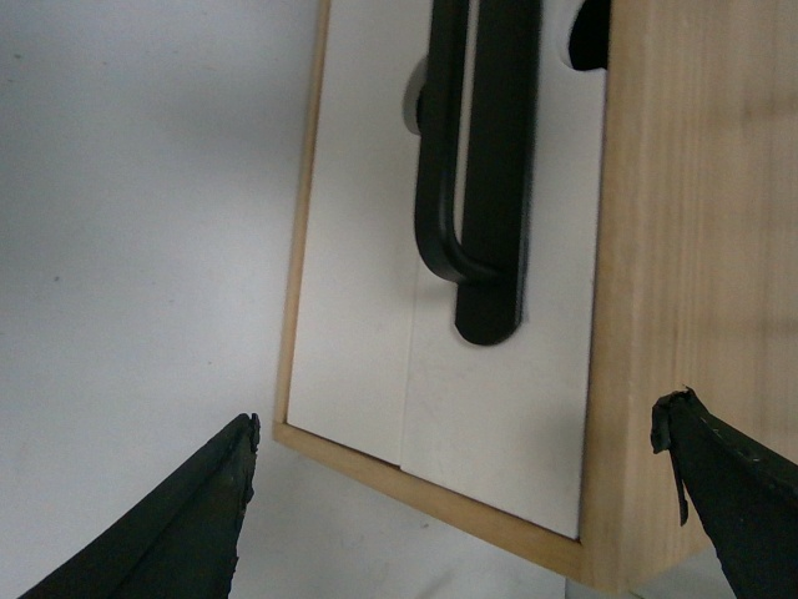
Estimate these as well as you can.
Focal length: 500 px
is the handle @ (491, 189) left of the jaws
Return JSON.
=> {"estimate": false}
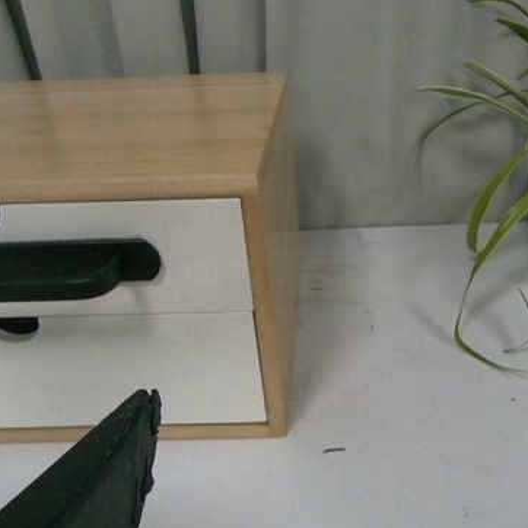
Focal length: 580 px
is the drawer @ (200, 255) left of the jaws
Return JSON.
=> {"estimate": true}
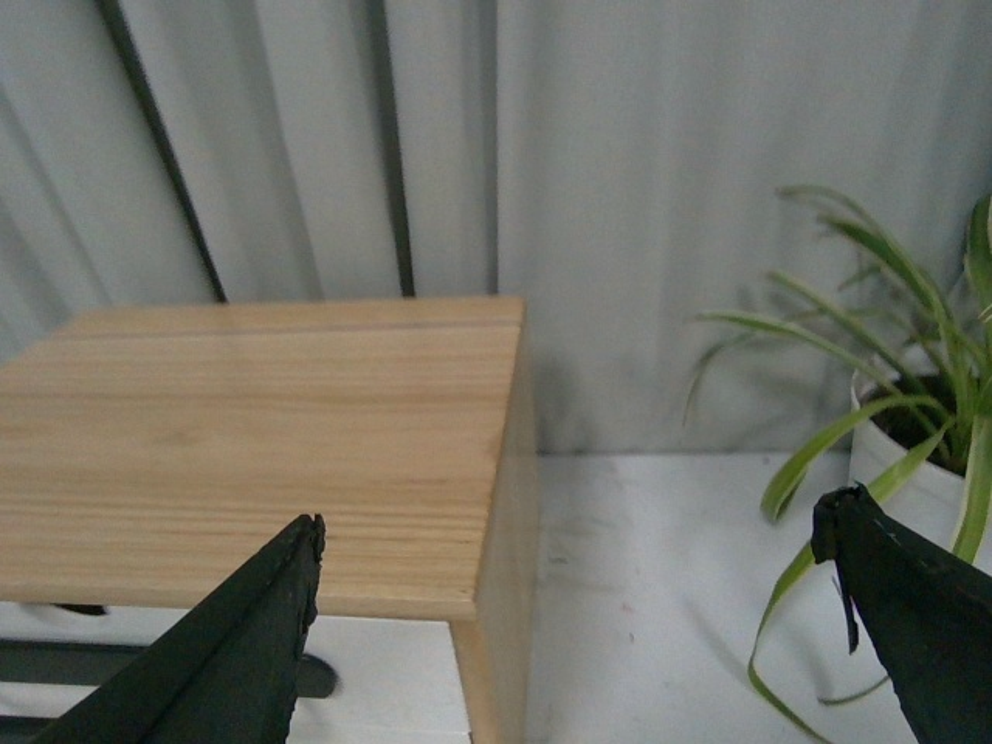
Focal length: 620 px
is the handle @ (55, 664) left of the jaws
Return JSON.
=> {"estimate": true}
